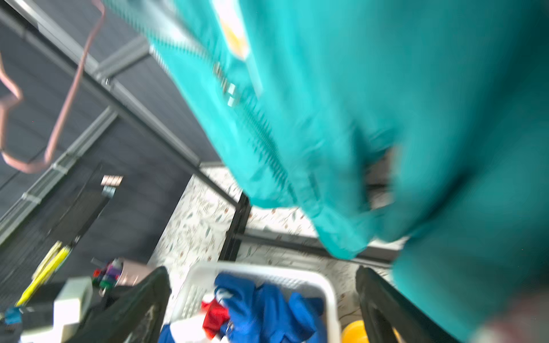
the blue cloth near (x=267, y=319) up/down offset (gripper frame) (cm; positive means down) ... 28.1
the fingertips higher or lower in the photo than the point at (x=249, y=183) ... lower
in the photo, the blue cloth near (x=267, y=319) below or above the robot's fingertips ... below
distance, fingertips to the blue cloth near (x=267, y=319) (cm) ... 30.8
